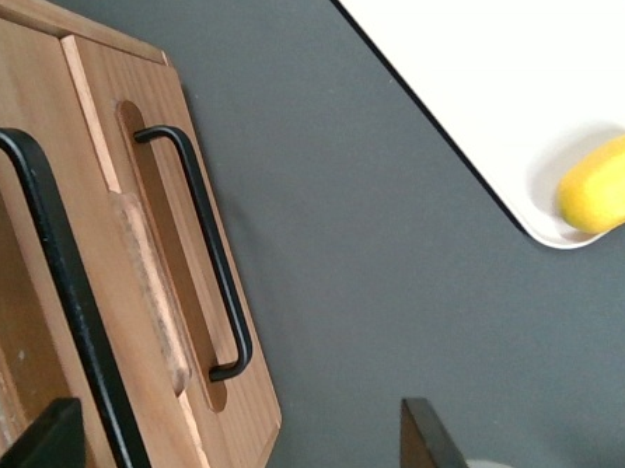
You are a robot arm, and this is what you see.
* **far object the surface at x=564, y=247 vs the surface at x=271, y=374:** The surface at x=271, y=374.
* **the surface at x=601, y=307 camera range:** 44cm.
* **greater camera distance (the surface at x=617, y=21, the surface at x=59, y=231):** The surface at x=617, y=21.
* **Distance (the surface at x=271, y=374, the surface at x=210, y=107):** 24cm.
* **the surface at x=617, y=21 ↔ the surface at x=59, y=231 distance:** 40cm.
